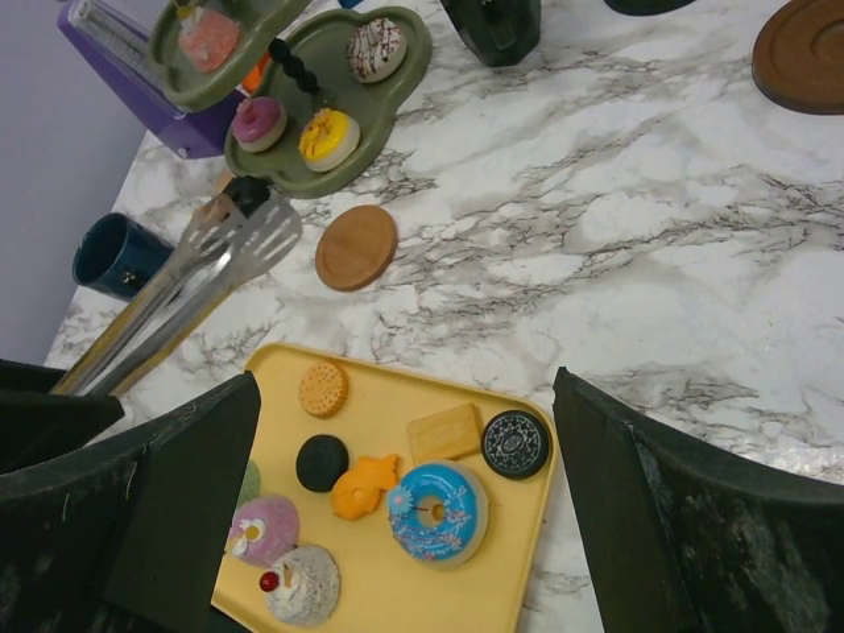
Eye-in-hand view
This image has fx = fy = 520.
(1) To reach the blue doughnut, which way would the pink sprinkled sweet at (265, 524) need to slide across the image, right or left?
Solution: right
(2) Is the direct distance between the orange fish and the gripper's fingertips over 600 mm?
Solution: No.
